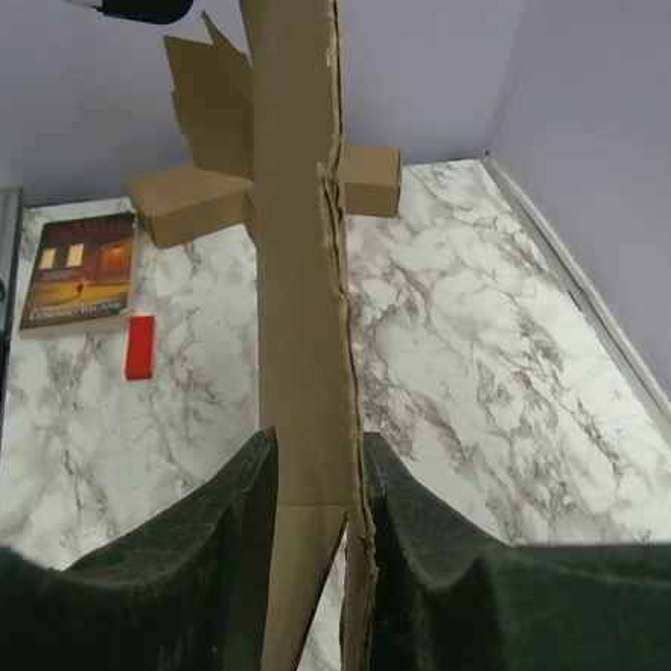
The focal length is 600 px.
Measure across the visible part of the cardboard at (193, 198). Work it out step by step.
True span: about 10.7 cm
Edge pixels: (183, 165), (204, 235)
Span in the image = sqrt((204 - 183)^2 + (235 - 165)^2) = 73 px
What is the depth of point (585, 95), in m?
0.77
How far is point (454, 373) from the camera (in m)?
0.71
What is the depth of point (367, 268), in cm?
81.1
